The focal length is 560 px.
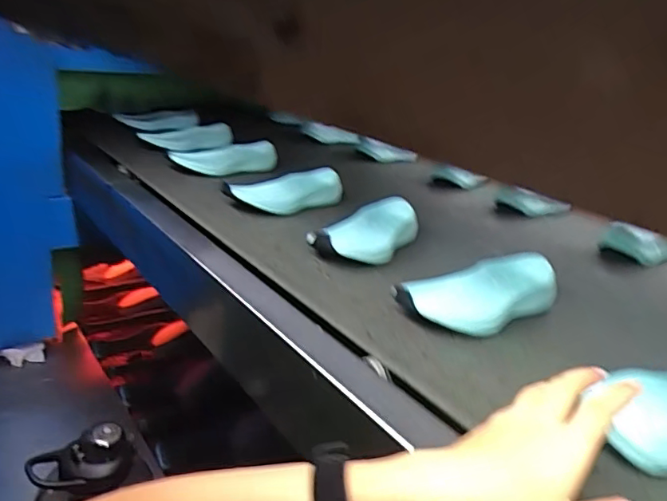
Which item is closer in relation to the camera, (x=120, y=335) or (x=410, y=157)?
(x=410, y=157)

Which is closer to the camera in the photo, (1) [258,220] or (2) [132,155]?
(1) [258,220]

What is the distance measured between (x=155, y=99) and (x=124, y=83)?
0.319ft

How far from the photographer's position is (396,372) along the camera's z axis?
0.466 m

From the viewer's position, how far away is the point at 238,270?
629 mm

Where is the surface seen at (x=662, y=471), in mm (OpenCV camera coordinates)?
(224, 151, 379)

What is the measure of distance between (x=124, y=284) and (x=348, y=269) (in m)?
1.116

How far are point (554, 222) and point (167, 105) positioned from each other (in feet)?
2.840

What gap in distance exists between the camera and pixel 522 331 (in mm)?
567

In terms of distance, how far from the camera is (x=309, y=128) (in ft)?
4.494

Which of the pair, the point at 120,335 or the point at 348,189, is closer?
the point at 348,189

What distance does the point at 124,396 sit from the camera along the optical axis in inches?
46.14

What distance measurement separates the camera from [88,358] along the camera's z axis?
1261mm

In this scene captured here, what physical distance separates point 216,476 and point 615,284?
1.981 feet

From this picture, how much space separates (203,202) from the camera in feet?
2.857

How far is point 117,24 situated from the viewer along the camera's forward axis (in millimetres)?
391

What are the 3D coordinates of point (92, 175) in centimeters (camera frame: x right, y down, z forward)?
(-40.0, -12.5, 92.5)

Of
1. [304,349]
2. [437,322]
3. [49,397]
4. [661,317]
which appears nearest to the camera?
[304,349]

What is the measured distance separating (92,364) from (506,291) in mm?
1015

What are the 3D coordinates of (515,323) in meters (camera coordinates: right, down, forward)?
(0.187, 0.075, 0.571)

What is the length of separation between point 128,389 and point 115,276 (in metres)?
0.518

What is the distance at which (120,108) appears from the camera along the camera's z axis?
1.269 metres

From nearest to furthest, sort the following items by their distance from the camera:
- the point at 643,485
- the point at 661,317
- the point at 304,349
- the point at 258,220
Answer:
the point at 643,485, the point at 304,349, the point at 661,317, the point at 258,220
